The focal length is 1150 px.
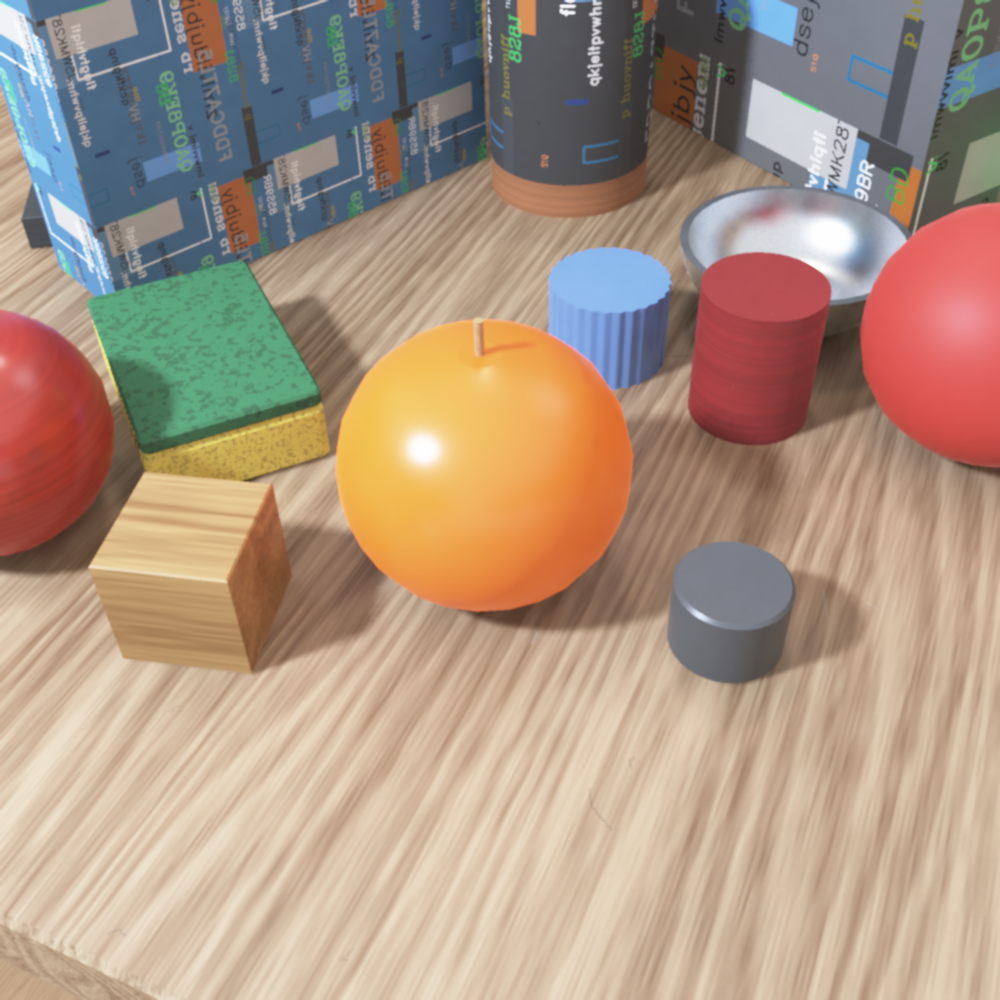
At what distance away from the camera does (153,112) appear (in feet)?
1.334

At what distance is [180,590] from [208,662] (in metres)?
0.028

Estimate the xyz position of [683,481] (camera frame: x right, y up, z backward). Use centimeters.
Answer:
(5.8, 0.6, -36.6)

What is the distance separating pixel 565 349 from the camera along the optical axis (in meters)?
0.303

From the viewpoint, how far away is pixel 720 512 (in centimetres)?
35.5

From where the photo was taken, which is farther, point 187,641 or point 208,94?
point 208,94

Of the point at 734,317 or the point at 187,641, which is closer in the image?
the point at 187,641

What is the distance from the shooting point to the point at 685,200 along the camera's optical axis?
0.498 metres

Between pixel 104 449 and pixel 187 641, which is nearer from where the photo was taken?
pixel 187 641

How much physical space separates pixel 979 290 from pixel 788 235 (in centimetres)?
14.0

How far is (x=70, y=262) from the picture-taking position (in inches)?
17.90

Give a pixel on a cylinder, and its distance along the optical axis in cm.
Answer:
(757, 347), 35.2 cm

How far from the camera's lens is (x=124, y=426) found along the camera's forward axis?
1.288ft

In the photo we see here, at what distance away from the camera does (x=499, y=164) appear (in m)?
0.492

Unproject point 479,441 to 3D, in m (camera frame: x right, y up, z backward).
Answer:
(-0.005, 0.014, -0.278)

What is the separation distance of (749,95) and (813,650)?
0.954 ft

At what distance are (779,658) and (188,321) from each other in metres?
0.222

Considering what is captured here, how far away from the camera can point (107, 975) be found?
25.5 cm
